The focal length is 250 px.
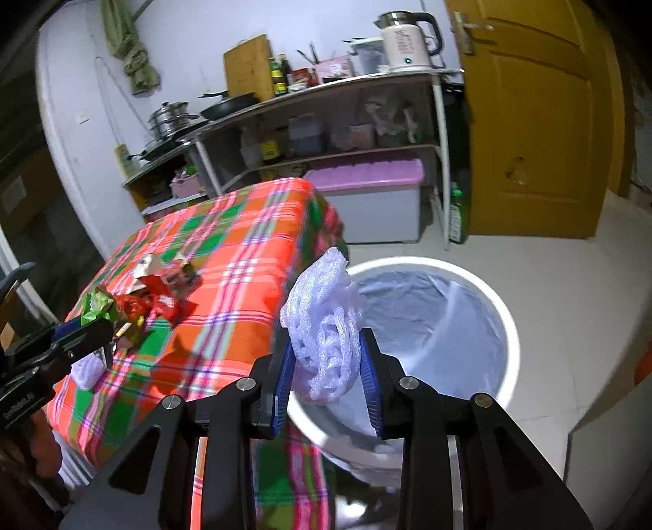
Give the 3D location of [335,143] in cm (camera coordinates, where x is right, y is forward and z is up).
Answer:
(5.2, 108.7, 62.7)

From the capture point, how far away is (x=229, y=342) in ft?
0.699

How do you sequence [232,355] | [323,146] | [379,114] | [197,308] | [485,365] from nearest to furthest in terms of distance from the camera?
1. [232,355]
2. [485,365]
3. [197,308]
4. [379,114]
5. [323,146]

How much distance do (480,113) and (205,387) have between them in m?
1.077

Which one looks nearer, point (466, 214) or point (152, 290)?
point (152, 290)

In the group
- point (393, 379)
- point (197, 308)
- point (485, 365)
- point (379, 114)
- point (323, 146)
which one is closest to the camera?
point (393, 379)

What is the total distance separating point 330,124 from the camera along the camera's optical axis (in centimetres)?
112.3

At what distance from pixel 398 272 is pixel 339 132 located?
1.008 metres

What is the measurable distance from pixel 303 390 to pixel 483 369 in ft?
0.735

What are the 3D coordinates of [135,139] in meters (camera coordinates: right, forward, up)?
(-1.274, 1.135, 0.904)

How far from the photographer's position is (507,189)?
0.806 metres

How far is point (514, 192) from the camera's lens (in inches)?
31.50

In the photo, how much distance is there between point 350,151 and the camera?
41.59 inches

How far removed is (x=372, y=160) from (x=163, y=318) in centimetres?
108.7

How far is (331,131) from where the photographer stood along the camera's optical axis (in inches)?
42.92

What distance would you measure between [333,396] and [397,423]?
0.050 metres

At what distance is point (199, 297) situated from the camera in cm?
27.5

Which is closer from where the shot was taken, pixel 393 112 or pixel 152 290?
pixel 152 290

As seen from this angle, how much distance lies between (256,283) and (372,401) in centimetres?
21.5

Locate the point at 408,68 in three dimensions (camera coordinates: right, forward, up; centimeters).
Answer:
(26.1, 55.1, 64.0)

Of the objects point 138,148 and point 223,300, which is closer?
point 223,300

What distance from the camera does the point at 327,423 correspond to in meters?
0.217

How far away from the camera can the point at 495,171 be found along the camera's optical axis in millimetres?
779
